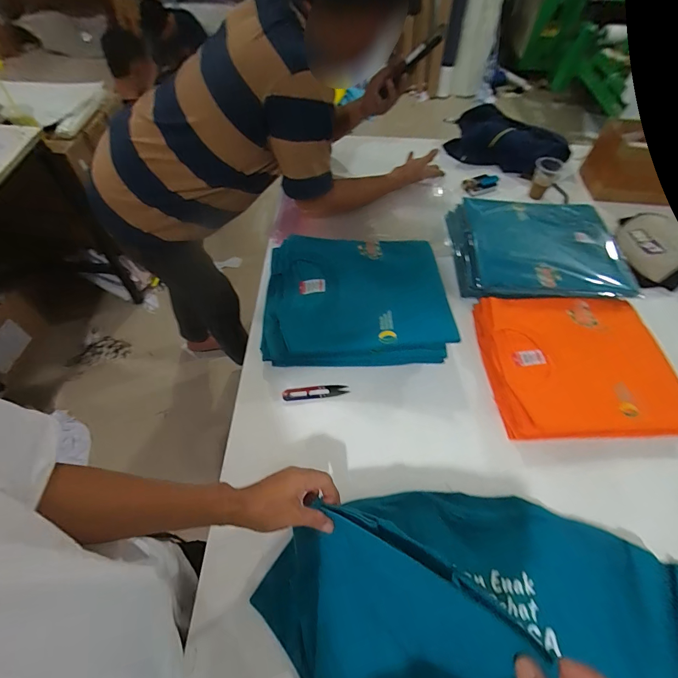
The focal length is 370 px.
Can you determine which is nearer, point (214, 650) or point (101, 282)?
point (214, 650)

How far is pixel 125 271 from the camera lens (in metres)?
1.766

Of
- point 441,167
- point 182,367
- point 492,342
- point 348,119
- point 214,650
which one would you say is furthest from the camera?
point 182,367

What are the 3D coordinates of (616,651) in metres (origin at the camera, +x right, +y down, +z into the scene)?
(0.368, 0.413, 0.484)

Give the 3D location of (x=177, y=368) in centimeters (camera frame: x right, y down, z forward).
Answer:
(-72.3, 13.1, 163.7)

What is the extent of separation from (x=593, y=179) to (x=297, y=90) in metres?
0.858

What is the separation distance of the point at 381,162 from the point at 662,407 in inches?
34.84

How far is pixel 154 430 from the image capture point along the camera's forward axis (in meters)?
1.563

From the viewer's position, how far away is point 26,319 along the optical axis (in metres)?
1.643

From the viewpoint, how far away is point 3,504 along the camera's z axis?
0.266 m

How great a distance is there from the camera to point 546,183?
3.224 feet

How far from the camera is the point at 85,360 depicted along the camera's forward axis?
1.725m

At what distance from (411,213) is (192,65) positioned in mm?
614

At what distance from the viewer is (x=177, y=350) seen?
1735mm

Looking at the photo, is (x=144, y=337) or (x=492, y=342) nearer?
(x=492, y=342)

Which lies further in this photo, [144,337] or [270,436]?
[144,337]

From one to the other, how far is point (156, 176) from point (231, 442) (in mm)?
636

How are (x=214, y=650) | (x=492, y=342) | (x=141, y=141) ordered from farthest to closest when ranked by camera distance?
(x=141, y=141), (x=492, y=342), (x=214, y=650)

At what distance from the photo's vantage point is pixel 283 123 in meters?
0.756

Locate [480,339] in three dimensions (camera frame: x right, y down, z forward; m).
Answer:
(0.276, 0.001, 0.712)

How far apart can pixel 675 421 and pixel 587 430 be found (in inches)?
5.87

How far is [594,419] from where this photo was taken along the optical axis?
0.630 meters

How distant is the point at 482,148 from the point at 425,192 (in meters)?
0.248
